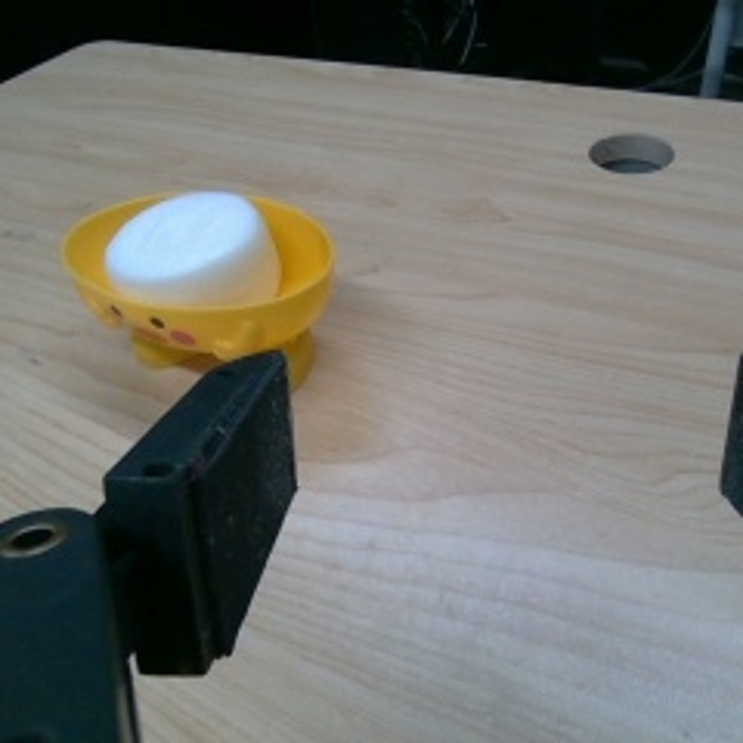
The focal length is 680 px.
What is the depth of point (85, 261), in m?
0.279
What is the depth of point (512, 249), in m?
0.344
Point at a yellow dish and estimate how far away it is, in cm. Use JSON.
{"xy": [233, 332], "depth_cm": 24.9}
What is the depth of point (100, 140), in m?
0.481
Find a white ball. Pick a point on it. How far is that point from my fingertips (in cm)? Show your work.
Where the fingertips would meet: pixel (507, 410), depth ~ 11.2 cm
White ball: pixel (193, 252), depth ~ 25.5 cm
Ahead = object depth - fingertip depth = 25.5 - 11.2 = 14.3 cm
Right of the fingertips ~ -10.8 cm
Down from the fingertips ~ -5.2 cm
Straight-line distance = sqrt(ahead**2 + right**2 + down**2) = sqrt(14.3**2 + (-10.8)**2 + (-5.2)**2) = 18.7 cm
